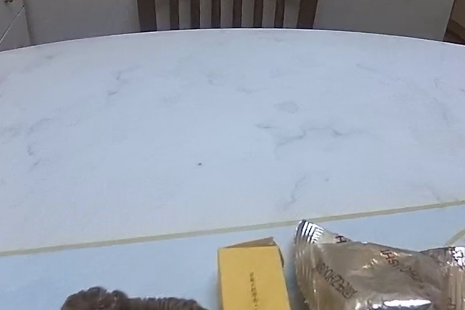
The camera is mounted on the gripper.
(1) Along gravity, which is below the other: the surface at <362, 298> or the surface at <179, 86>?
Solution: The surface at <179, 86>
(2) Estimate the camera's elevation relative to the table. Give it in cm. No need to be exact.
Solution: 20 cm
